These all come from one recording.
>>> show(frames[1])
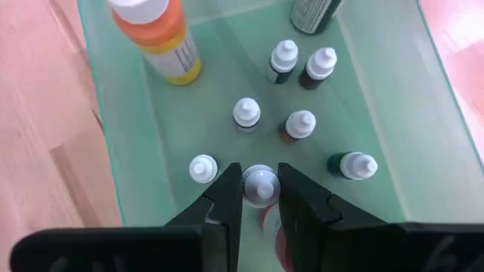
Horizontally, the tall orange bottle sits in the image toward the left.
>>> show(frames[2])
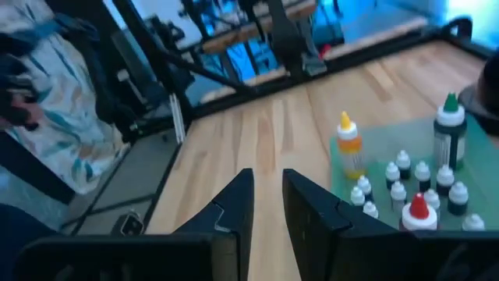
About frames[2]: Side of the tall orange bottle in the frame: right.
